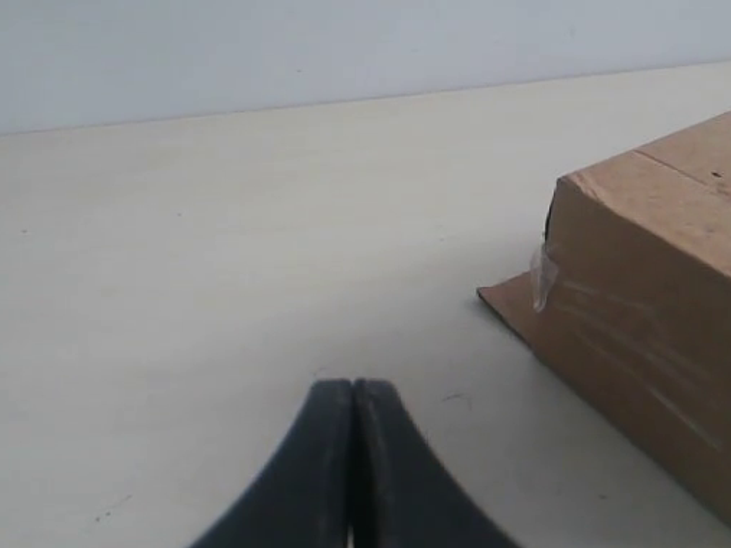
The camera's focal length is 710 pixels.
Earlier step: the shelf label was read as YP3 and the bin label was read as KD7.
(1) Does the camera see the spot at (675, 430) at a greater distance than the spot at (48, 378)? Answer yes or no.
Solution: no
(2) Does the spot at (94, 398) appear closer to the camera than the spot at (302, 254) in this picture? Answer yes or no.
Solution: yes
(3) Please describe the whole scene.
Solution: A pale, lightly marked surface fills most of the view, with a plain whitish wall behind it. A brown cardboard box with a bit of clear tape on its corner sits at the right, partly out of view. The dark tips of a gripper reach in from the bottom edge.
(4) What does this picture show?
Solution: It shows a dark gripper over a mostly bare, pale surface with a brown cardboard box off to one side.
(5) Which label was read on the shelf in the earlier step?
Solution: The shelf label was read as YP3.
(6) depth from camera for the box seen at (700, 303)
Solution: The depth is 26.1 cm.
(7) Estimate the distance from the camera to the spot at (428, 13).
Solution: The depth is 59.5 cm.
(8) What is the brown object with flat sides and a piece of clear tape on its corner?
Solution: It is a cardboard box.
